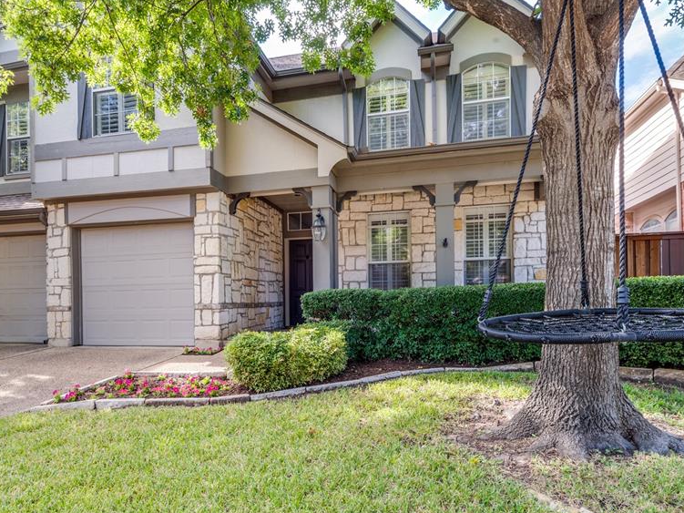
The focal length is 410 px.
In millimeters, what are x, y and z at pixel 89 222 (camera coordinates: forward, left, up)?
(7284, 4688, 615)

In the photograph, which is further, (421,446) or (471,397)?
(471,397)

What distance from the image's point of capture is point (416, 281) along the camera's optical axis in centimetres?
837

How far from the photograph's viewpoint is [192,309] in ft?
23.4

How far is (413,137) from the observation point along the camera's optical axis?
8080 millimetres

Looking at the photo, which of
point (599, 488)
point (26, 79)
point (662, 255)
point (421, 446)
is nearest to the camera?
point (599, 488)

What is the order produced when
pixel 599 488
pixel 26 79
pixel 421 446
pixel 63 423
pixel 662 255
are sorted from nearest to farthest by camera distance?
pixel 599 488 < pixel 421 446 < pixel 63 423 < pixel 662 255 < pixel 26 79

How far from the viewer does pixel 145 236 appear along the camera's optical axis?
7.40 metres

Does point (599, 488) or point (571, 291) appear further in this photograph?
point (571, 291)

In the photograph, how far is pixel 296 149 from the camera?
23.9 feet

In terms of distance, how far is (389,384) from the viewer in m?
4.40

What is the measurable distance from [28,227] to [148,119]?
450 centimetres

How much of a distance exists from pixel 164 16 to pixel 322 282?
433 centimetres

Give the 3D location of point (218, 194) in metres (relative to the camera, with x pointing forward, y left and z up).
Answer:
(7.17, 2.22, 1.08)

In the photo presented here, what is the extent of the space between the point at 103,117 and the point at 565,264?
7812mm

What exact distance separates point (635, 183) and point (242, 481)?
11.3m

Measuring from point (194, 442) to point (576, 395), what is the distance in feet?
8.93

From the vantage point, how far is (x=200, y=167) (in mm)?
6964

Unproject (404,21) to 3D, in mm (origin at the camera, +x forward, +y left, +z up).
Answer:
(8051, -1143, 4401)

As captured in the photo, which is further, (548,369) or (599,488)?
(548,369)

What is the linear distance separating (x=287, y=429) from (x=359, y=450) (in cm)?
70

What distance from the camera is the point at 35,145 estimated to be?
725cm

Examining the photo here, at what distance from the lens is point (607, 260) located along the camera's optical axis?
2948 millimetres
